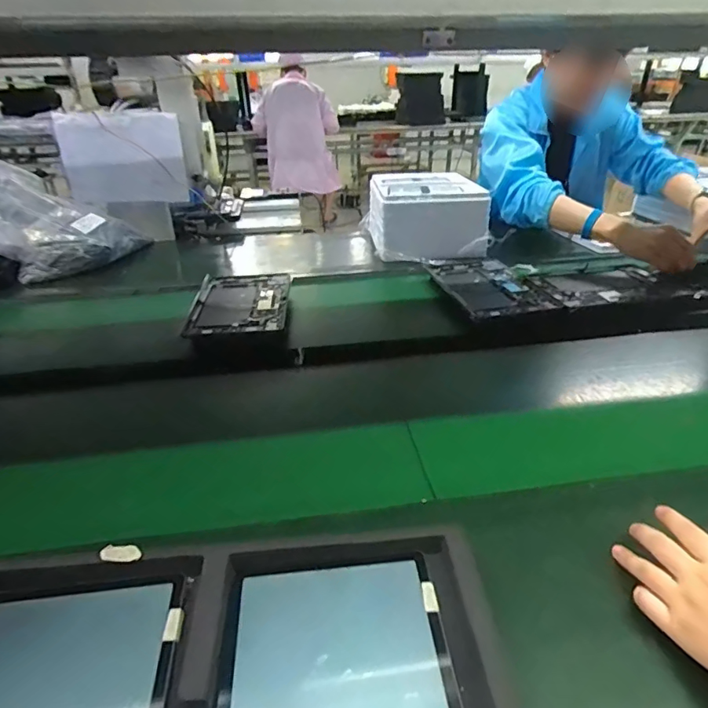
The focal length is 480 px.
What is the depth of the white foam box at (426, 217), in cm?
116.9
